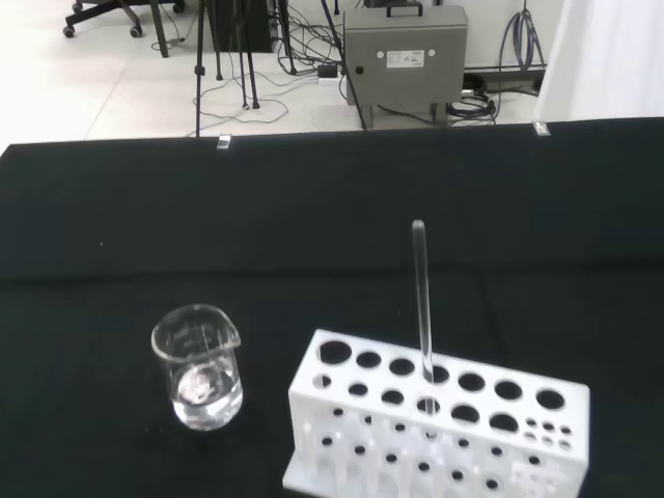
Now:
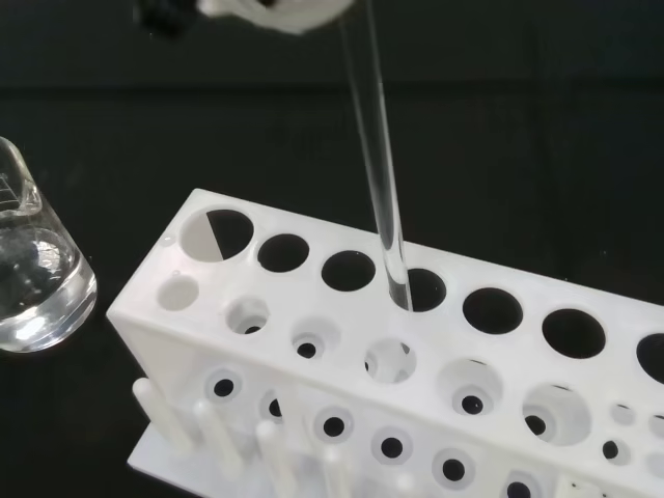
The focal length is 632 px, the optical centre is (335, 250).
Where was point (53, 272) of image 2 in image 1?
[232, 380]
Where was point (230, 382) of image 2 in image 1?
[330, 438]
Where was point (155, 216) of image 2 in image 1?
[266, 348]
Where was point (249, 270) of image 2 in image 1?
[354, 368]
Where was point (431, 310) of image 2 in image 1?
[443, 382]
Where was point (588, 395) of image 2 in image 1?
[516, 415]
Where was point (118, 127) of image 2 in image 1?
[232, 295]
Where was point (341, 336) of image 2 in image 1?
[404, 396]
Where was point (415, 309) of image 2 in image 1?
[435, 383]
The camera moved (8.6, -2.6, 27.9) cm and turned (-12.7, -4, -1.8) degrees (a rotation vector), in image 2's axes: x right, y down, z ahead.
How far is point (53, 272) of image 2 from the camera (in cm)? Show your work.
Same point in image 1: (232, 380)
Lens distortion: small
With the camera's turn undone = (232, 380) rotated by (12.7, 4, 1.8) degrees = (277, 235)
Disparity in x = 277 − 53 = 224 px
Pixels from centre = 277 − 335 = -58 px
Depth = (focal length × move right − pixels from centre × move ahead) / disparity = (632 × 8.6 − (-58) × 27.9) / 224 = (5435.2 − (-1618.2)) / 224 = 7053.4 / 224 = 31.5 cm
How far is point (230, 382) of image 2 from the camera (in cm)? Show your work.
Same point in image 1: (330, 438)
Lens distortion: small
With the camera's turn undone = (330, 438) rotated by (12.7, 4, 1.8) degrees = (370, 293)
Disparity in x = 370 − 230 = 140 px
Pixels from centre = 370 − 335 = 35 px
Depth = (focal length × move right − pixels from centre × move ahead) / disparity = (632 × 8.6 − 35 × 27.9) / 140 = (5435.2 − 976.5) / 140 = 4458.7 / 140 = 31.8 cm
